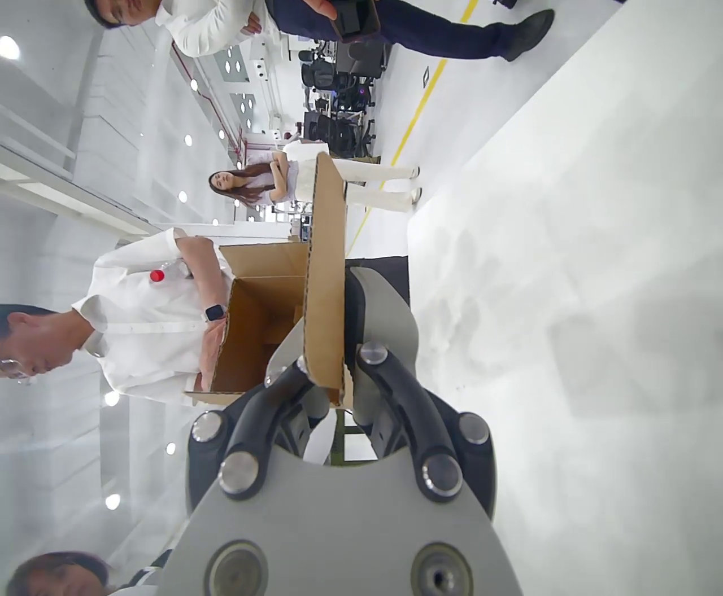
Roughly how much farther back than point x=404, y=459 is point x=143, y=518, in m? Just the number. 3.7
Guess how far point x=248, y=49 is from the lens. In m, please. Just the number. 4.9
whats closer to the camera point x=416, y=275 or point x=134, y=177 point x=416, y=275
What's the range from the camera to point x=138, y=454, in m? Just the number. 3.8
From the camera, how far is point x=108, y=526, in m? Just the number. 3.3
